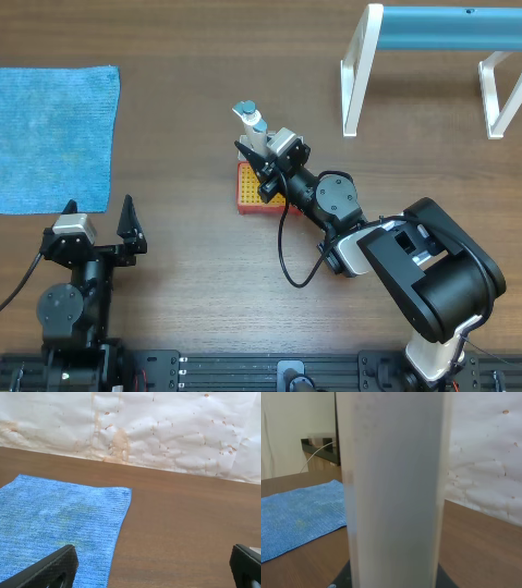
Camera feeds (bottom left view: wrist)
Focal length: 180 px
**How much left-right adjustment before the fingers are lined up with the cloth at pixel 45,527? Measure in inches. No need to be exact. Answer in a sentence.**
Centering the tool tip on the cloth at pixel 45,527 calls for a sideways translation of 8 in left.

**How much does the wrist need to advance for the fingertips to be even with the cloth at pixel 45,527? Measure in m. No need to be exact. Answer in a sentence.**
Ignoring sideways offset, the cloth at pixel 45,527 is ahead of the fingertips along the gripper's pointing direction by 0.17 m.

